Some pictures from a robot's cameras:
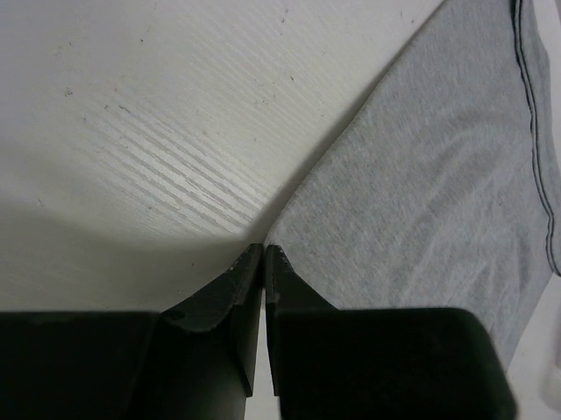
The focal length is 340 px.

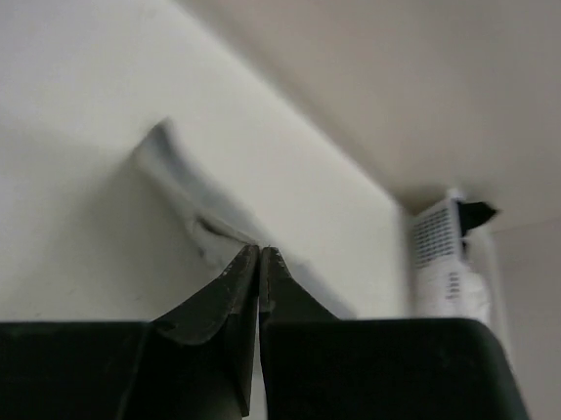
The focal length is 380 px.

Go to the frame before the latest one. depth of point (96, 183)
11.3 cm.
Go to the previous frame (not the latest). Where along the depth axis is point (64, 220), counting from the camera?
10.9 cm.
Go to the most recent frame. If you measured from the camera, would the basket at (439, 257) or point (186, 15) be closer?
Point (186, 15).
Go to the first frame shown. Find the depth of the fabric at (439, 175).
22.9 cm.
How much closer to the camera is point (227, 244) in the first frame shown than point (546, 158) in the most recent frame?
51.0 cm.
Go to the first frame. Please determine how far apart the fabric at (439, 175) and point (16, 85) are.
22.7 cm.
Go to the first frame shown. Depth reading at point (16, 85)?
9.8 cm.
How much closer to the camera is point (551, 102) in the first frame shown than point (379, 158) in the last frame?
38.2 cm.
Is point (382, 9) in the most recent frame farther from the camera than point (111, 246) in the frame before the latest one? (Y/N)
Y.
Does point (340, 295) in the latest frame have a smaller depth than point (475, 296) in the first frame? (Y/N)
N.
